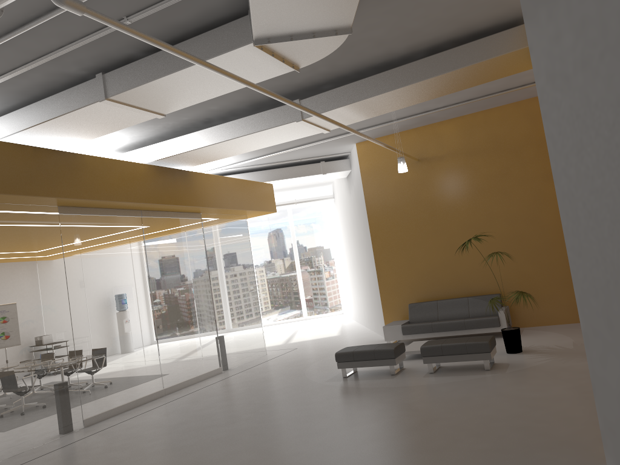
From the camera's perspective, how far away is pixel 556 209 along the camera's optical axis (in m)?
10.5

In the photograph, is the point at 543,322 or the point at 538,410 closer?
the point at 538,410

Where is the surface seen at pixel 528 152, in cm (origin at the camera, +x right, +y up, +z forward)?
(435, 159, 1071)

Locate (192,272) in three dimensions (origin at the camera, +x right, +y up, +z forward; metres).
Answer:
(-2.31, -0.79, 10.58)

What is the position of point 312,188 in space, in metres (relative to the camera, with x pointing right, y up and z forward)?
(0.09, 1.48, 18.10)

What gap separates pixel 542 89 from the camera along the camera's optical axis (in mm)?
4113

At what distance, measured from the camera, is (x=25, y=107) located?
6922 millimetres

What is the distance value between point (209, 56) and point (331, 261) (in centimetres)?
1497

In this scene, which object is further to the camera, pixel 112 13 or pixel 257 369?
pixel 257 369

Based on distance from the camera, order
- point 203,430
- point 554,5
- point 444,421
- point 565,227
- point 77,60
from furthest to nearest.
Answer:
point 203,430 > point 77,60 > point 444,421 > point 565,227 > point 554,5

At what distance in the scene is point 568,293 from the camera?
1040 cm

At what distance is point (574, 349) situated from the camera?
8098mm

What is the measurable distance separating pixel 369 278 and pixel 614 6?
10266 mm

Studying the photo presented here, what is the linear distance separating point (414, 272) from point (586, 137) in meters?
8.24

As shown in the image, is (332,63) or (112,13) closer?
(112,13)

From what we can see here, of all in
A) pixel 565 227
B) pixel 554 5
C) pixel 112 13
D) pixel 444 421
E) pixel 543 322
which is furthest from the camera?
pixel 543 322

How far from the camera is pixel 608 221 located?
11.6 ft

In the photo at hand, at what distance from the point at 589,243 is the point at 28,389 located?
273 inches

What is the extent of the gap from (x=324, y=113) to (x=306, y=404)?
13.6ft

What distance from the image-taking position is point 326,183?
17.5 m

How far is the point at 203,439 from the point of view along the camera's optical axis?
6266mm

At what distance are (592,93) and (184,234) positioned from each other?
831 centimetres

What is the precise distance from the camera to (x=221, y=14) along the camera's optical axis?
5543 mm
